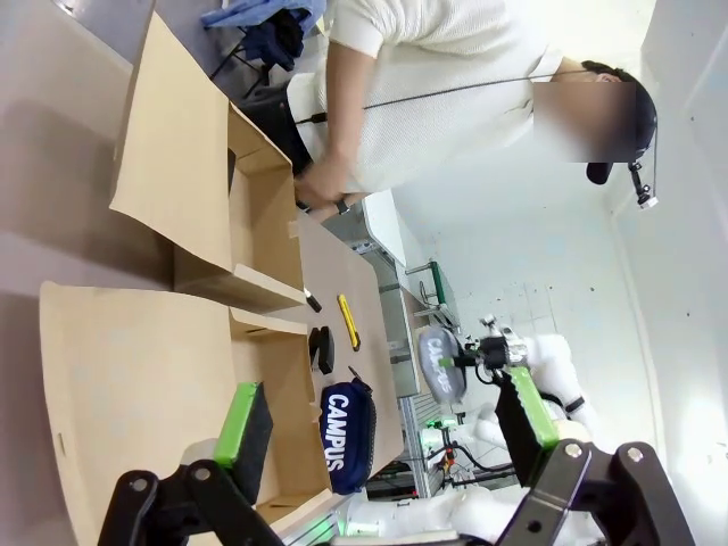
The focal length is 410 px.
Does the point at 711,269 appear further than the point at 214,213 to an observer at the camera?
Yes

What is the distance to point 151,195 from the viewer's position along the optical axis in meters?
0.293

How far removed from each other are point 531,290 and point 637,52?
2.289 meters

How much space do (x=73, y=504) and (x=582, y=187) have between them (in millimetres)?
4014

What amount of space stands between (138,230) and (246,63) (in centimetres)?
233.5

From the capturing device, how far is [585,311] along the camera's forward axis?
11.034 ft

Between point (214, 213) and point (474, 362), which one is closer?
point (214, 213)

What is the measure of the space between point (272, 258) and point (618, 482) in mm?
583

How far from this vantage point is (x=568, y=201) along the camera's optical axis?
3.619 m

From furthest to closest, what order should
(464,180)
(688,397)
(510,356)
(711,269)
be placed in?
(464,180) → (688,397) → (711,269) → (510,356)

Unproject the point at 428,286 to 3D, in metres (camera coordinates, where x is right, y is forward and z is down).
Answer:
(0.410, 2.607, 0.045)

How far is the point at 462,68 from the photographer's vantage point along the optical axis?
0.734 metres

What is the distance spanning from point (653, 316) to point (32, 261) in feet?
12.211

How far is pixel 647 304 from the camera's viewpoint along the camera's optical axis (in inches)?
115.04

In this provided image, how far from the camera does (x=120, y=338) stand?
0.878ft

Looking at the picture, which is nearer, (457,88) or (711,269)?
(457,88)

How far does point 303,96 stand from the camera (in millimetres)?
840

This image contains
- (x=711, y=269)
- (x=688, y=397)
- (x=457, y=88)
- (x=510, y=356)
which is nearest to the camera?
(x=457, y=88)

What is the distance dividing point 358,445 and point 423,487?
1.560 metres

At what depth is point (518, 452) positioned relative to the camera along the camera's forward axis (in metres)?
0.115

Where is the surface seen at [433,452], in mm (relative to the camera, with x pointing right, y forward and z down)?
(397, 2177, 981)

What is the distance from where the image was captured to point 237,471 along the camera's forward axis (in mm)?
98

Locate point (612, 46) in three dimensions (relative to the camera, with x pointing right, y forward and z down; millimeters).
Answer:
(1707, 2139, -1600)
